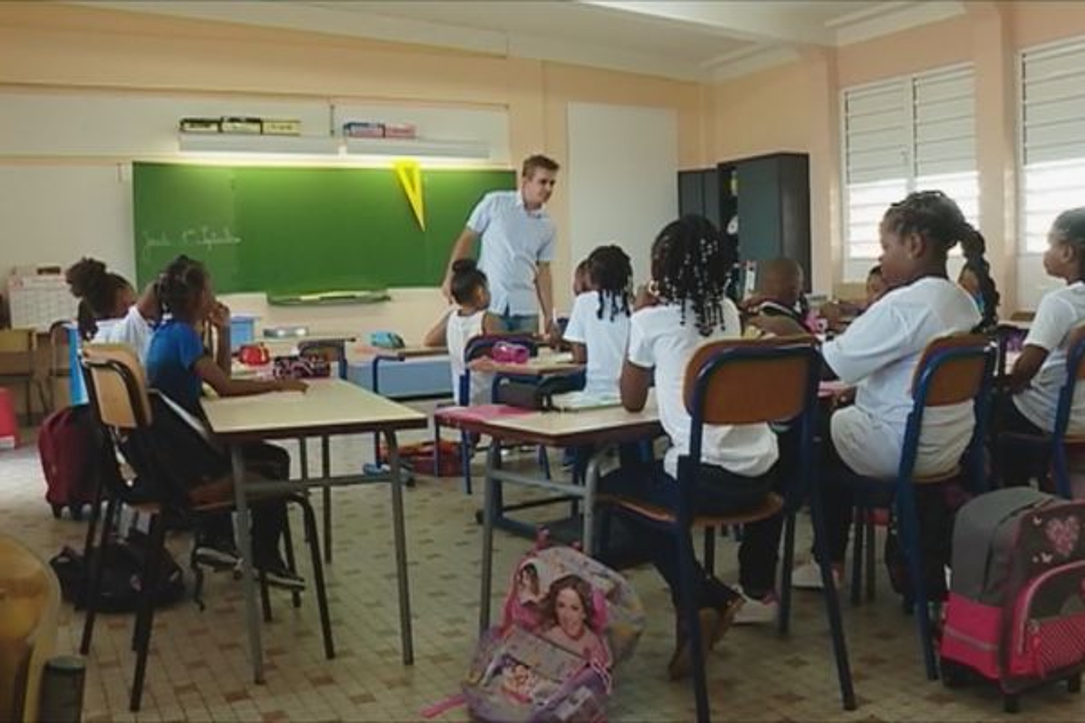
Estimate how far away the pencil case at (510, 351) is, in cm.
468.4
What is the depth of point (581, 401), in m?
2.96
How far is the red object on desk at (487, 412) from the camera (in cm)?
292.2
